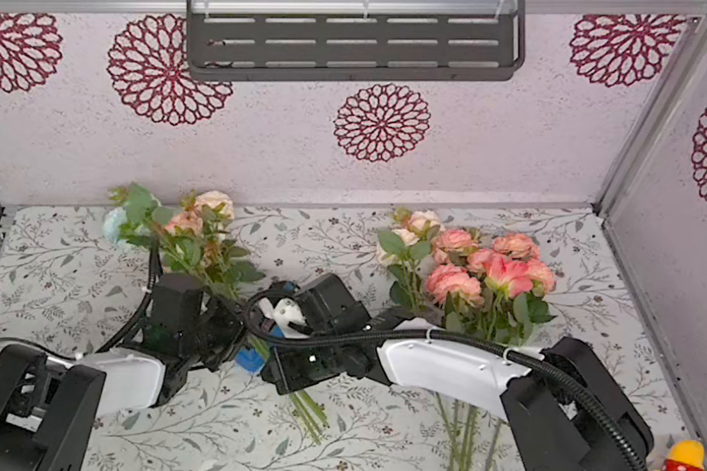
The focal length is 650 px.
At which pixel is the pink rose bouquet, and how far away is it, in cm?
(456, 273), 106.2 cm
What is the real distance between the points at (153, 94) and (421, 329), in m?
0.651
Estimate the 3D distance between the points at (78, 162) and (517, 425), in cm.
92.1
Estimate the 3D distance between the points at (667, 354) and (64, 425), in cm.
101.2
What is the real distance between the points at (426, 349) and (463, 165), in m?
0.663
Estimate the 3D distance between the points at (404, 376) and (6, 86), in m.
0.811
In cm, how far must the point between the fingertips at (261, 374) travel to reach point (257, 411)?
6.6
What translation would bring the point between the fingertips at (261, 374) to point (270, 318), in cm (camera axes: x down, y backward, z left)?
-8.5, 5.4, -1.4
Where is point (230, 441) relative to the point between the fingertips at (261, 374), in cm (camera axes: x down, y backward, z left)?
9.7, 0.3, 4.4
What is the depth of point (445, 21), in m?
0.959
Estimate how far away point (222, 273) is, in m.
1.047
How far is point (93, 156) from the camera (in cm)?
117.4
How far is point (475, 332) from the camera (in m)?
1.025
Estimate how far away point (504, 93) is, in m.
1.106
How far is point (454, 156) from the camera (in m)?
1.206
